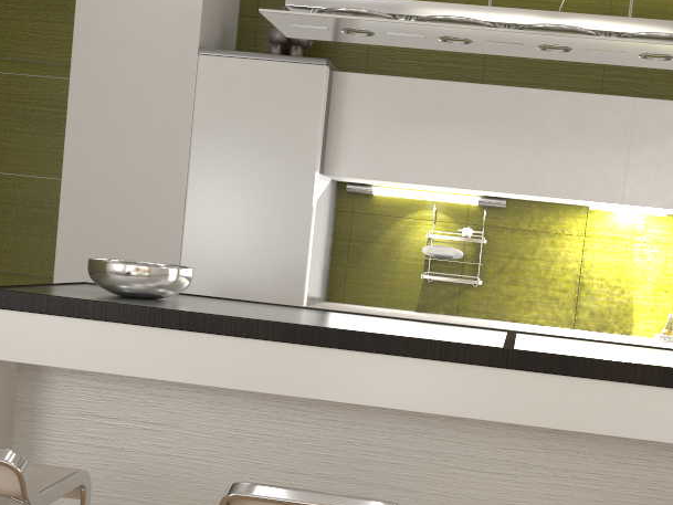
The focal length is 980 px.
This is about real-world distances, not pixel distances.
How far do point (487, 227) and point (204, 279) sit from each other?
1255mm

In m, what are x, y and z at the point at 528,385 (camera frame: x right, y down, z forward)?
(0.50, 0.35, 2.51)

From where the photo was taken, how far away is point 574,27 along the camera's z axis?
8.90 feet

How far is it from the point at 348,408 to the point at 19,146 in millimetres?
2161

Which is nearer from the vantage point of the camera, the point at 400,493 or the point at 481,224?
the point at 400,493

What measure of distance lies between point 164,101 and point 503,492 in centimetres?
224

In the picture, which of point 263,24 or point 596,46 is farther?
point 263,24

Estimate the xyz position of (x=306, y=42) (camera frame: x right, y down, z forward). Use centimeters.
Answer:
(-12, -89, 423)

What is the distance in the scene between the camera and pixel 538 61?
14.1 feet

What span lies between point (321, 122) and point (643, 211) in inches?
56.9

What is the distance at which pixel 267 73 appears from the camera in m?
4.05

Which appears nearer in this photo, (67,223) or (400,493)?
(400,493)

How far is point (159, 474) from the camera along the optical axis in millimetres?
2922

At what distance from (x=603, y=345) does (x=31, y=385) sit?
1747mm

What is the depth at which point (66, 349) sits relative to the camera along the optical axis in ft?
9.06

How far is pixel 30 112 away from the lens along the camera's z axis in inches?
167

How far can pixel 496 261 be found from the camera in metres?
4.32

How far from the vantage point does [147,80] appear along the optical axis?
4144 millimetres

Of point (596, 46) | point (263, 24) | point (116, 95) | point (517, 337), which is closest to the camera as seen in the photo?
point (596, 46)

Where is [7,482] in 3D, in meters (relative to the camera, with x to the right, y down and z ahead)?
(-0.71, 0.50, 2.16)

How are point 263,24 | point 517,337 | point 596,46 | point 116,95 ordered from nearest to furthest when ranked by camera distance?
1. point 596,46
2. point 517,337
3. point 116,95
4. point 263,24

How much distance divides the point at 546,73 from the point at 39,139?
2.18 metres

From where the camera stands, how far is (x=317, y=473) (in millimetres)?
2829
